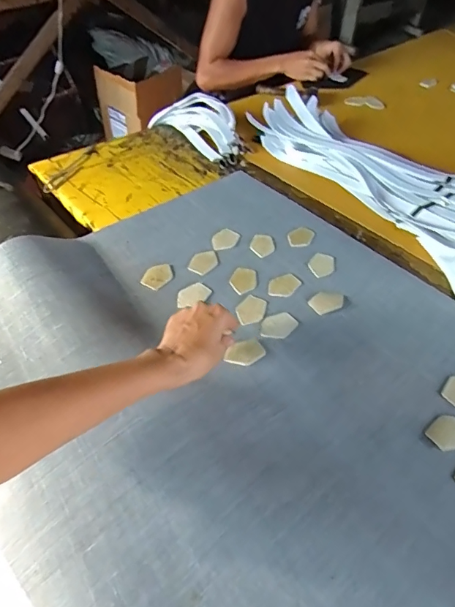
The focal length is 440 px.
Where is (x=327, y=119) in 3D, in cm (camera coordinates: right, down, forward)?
(23.6, -43.4, 104.3)

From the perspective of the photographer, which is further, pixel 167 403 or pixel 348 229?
pixel 348 229

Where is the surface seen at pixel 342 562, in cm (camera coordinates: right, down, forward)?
(10.8, 24.2, 41.3)

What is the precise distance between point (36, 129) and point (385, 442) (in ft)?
8.691

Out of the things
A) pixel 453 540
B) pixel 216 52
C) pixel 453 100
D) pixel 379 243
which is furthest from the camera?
pixel 216 52

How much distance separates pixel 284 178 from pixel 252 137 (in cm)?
15.2

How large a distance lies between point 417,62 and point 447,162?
2.118 ft

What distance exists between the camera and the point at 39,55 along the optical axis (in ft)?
7.651

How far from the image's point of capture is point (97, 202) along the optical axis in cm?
80.8

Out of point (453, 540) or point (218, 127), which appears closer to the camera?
point (453, 540)

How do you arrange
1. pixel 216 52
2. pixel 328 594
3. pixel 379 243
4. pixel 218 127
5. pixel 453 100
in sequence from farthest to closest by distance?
1. pixel 216 52
2. pixel 453 100
3. pixel 218 127
4. pixel 379 243
5. pixel 328 594

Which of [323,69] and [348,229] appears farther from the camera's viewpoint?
[323,69]

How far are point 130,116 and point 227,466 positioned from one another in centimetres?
247.5

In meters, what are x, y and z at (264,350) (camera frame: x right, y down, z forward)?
(0.049, 0.063, 0.589)

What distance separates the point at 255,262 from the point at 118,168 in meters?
0.392

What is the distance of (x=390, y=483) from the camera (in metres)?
0.473

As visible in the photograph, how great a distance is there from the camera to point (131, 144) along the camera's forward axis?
3.238 feet

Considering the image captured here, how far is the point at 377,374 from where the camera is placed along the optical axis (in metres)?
0.571

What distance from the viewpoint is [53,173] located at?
2.882ft

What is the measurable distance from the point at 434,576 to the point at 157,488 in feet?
0.899

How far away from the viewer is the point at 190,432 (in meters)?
0.471

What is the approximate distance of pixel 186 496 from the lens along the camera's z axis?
0.434m

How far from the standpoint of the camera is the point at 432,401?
548 millimetres
